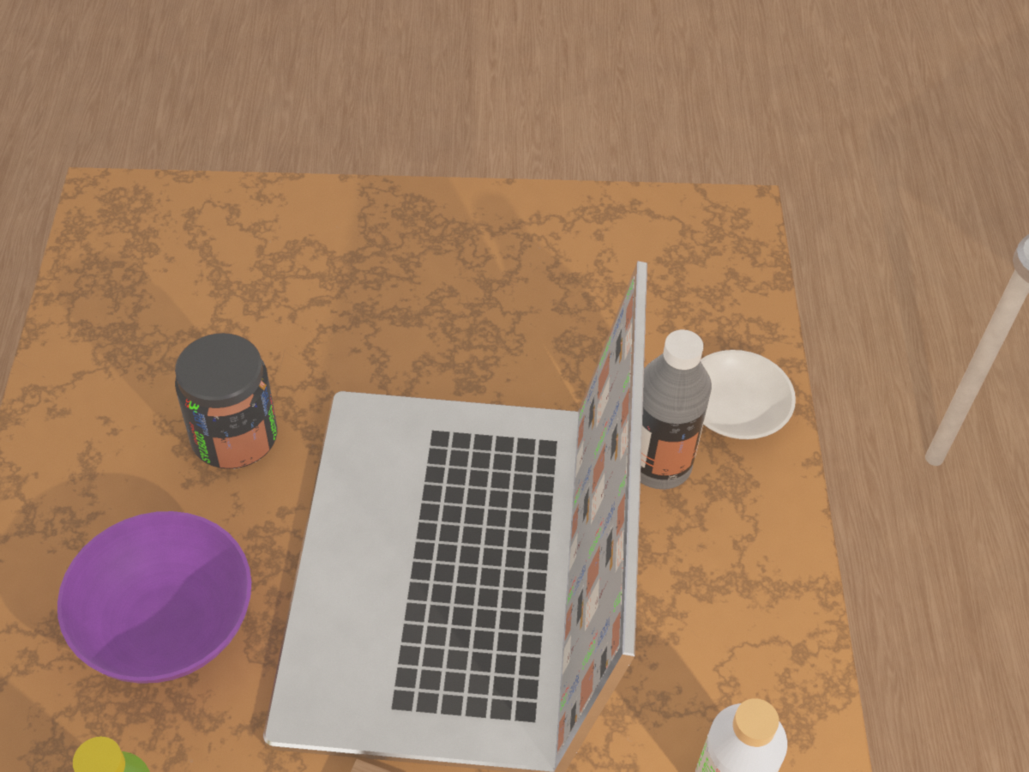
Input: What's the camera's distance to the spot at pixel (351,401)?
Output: The spot at pixel (351,401) sits about 1225 millimetres away.
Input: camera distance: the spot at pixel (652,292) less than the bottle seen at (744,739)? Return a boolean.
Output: False
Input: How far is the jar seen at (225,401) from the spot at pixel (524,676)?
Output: Close to 327 millimetres.
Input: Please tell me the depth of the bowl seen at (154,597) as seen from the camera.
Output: The camera is 1110 millimetres from the bowl seen at (154,597).
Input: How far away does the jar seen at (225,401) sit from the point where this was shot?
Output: Somewhere near 1113 millimetres.
